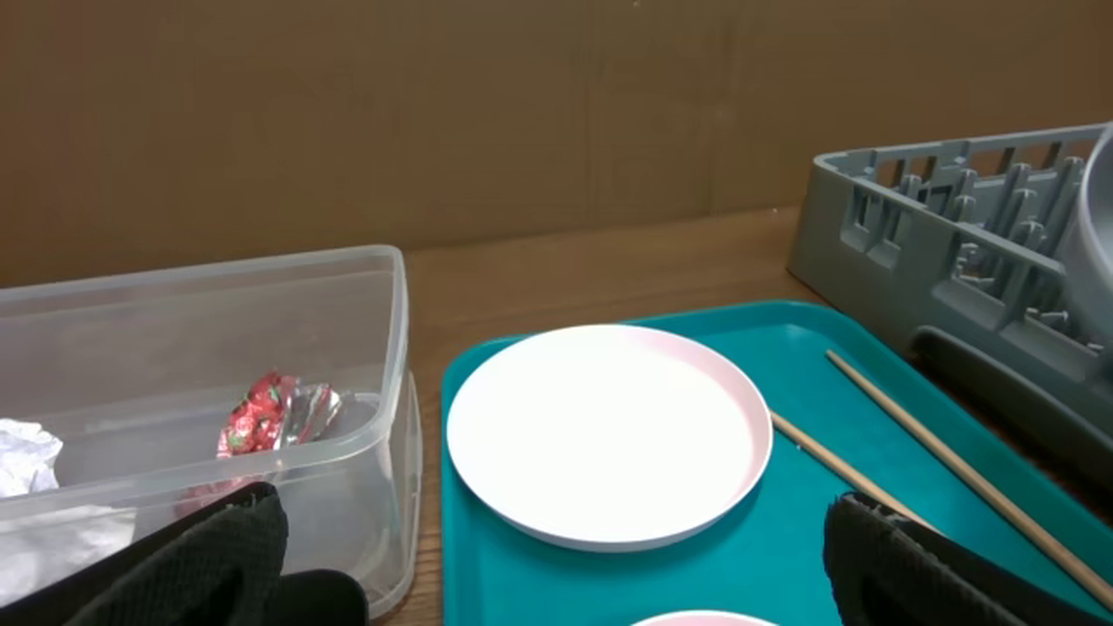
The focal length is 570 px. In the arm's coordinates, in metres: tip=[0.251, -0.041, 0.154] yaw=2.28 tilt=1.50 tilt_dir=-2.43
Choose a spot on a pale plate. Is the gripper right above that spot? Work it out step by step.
Pale plate: at (609, 435)
Going straight down, the gripper lands: below the picture
Gap right in the picture ≈ 0.026 m
Gap up in the picture ≈ 0.191 m
Picture right, in the arm's axes = (cos(yaw), sin(yaw)) = (cos(2.28), sin(2.28)) = (-0.651, 0.759)
Picture up, in the arm's axes = (-sin(yaw), cos(yaw)) = (-0.759, -0.651)
Move = gap right × picture right + gap up × picture up = 0.026 × (-0.651, 0.759) + 0.191 × (-0.759, -0.651) = (-0.162, -0.105) m
New position = tip + move = (0.251, -0.041) + (-0.162, -0.105) = (0.089, -0.146) m
Distance to move = √((-0.162)² + (-0.105)²) = 0.193 m
Lined up (within 0.02 m)? 0.193 ≥ 0.02, so no
